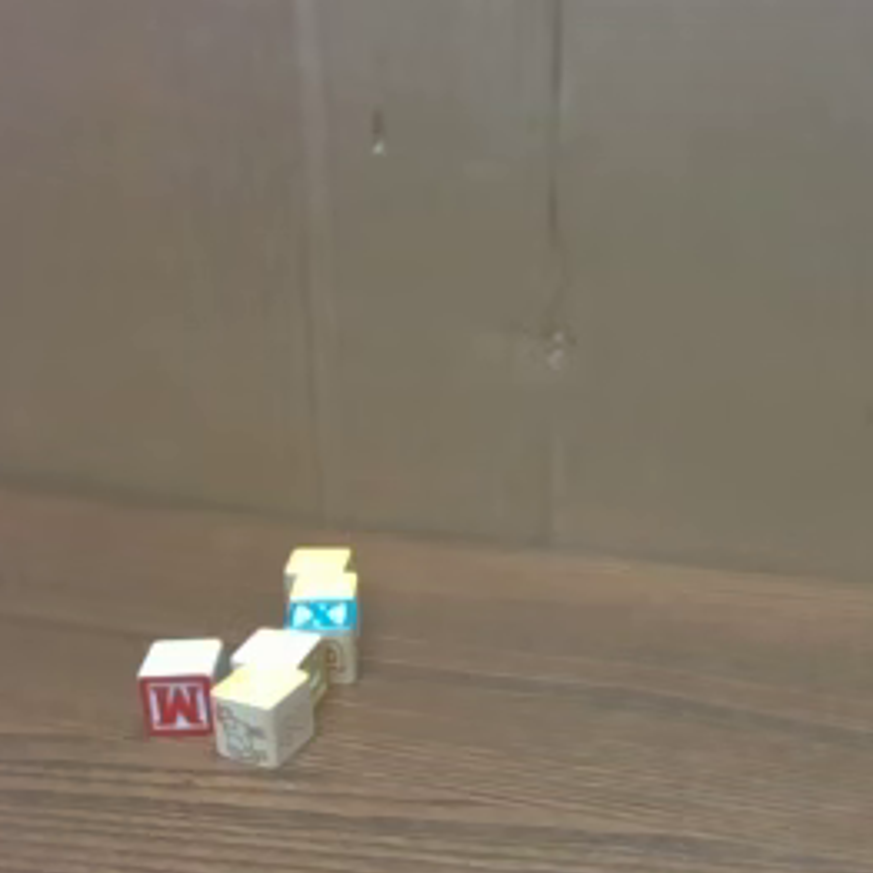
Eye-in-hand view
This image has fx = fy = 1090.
The white block at x=261, y=698 wider than 20 millimeters?
A. Yes B. No
=> A
Which 3D move takes the red-lettered block at x=181, y=668 to the white block at x=261, y=698, stated as camera left/right, up/down and forward/back distances?
A. 39 millimeters to the right / 11 millimeters down / 20 millimeters back B. 39 millimeters to the left / 11 millimeters down / 20 millimeters back
=> A
